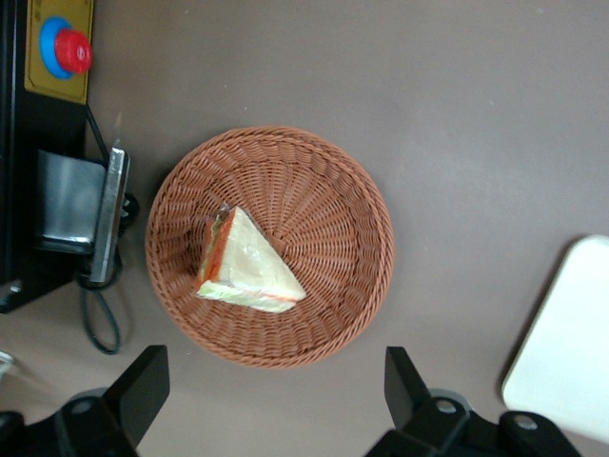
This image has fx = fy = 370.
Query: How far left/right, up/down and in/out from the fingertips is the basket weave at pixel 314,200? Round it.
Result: right 2 cm; up 4 cm; forward 31 cm
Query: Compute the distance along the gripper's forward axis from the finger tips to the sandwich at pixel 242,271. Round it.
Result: approximately 22 cm
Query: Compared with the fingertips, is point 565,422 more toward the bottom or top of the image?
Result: bottom
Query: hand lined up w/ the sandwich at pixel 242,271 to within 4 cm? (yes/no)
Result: no
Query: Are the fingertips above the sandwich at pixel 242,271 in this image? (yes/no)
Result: no
